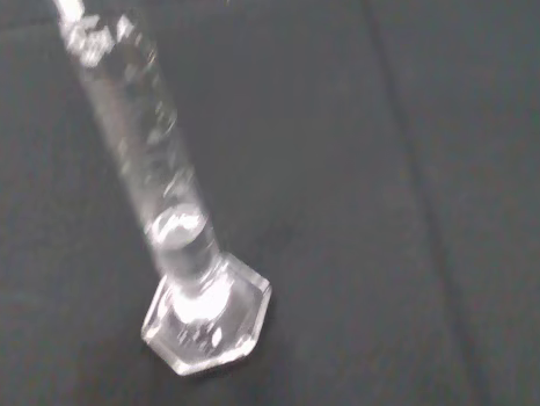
**Question:** Range to the spot at [405, 278]? Use a full sentence.
**Answer:** The photo places the spot at [405, 278] at a depth of 0.348 metres.

**Question:** How far is the spot at [204, 326] located from the spot at [9, 173]? Use a full sentence.
**Answer:** The vector from the spot at [204, 326] to the spot at [9, 173] has a length of 0.183 metres.

**Question:** does the spot at [424, 157] sit further than 0.9 metres away from the lens
**Answer:** No

